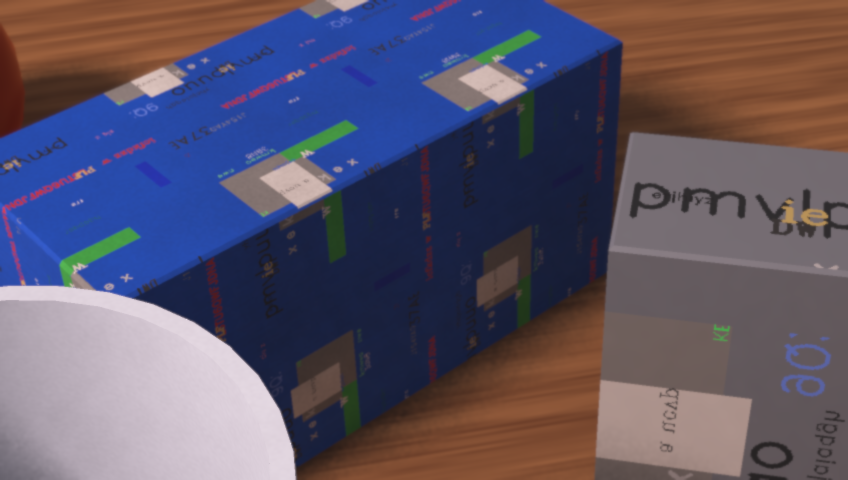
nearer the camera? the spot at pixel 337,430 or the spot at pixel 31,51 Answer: the spot at pixel 337,430
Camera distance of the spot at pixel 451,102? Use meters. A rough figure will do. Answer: about 0.31 m
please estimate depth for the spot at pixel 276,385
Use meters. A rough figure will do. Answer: about 0.31 m
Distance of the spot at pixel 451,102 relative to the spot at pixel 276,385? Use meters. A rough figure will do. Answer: about 0.07 m
